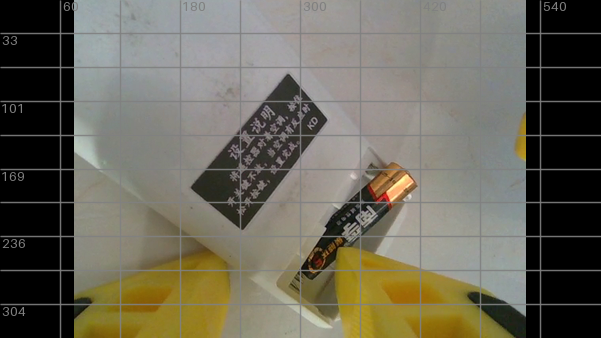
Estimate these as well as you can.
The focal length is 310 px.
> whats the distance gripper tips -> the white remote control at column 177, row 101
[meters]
0.056 m.
